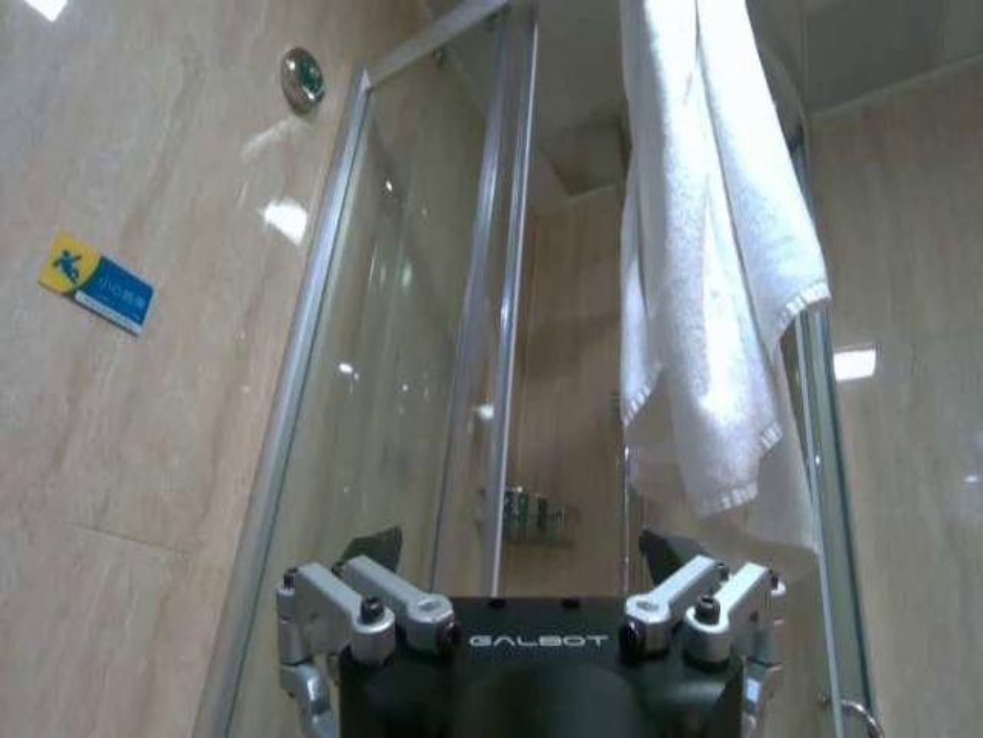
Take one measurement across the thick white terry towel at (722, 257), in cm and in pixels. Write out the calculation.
Real span ≈ 24.5 cm
Edges: (622, 257), (820, 257)
Apparent span = 820 - 622 = 198 px
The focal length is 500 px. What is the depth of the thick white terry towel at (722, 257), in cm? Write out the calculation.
Depth = focal length · real span / apparent span = 500 · 24.5 / 198 = 61.9 cm
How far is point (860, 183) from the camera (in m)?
1.37
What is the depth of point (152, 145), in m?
0.77
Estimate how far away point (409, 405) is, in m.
0.82
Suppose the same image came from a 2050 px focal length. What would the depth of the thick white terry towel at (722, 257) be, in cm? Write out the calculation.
Depth = focal length · real span / apparent span = 2050 · 24.5 / 198 = 253.7 cm
